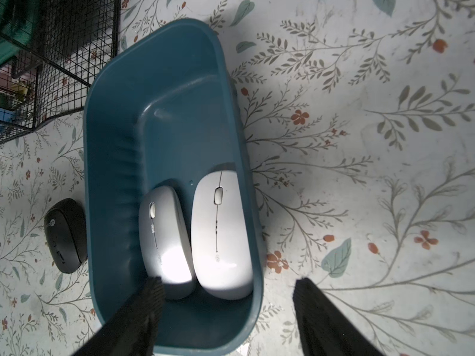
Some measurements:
Input: To grab the grey mouse @ 164,239, do I steer left or right?
Output: The grey mouse @ 164,239 lies to the gripper's left.
Input: Relative to the gripper, how far over to the left or right is the white mouse @ 219,241?
Output: Laterally, the white mouse @ 219,241 lies away from the gripper tips by 1.0cm left.
Input: In the left-right direction, how far is the black mouse @ 65,224 from the fingers?
Output: For the fingers to line up with the black mouse @ 65,224, the hand should shift 22.8cm left.
